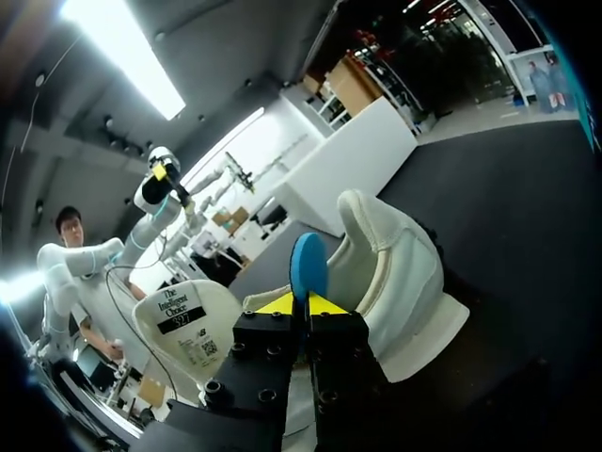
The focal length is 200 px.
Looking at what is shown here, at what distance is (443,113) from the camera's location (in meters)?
2.331

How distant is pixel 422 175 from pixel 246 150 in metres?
4.619

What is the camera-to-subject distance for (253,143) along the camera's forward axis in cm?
437.9

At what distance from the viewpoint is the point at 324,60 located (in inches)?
143.37

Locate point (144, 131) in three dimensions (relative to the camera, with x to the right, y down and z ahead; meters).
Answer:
(-2.847, -1.631, 2.496)

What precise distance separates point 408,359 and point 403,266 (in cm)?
8.3

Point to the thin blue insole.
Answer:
(307, 266)

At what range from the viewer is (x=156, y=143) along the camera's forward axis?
3.141 m

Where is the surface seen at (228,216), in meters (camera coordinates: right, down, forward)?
(-1.585, -0.115, 4.110)

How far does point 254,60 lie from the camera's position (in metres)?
3.258

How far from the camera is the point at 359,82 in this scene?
2483mm

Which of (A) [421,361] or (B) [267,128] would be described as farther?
(B) [267,128]

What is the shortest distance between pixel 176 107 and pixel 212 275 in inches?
125.65

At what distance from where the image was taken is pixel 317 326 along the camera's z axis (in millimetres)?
76

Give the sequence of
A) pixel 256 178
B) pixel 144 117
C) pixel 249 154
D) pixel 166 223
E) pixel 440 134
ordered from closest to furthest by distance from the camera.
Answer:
pixel 166 223 < pixel 440 134 < pixel 144 117 < pixel 256 178 < pixel 249 154

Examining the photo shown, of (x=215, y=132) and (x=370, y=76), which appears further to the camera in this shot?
(x=215, y=132)

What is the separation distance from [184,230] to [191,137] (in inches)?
142.55

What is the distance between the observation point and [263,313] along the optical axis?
87 millimetres
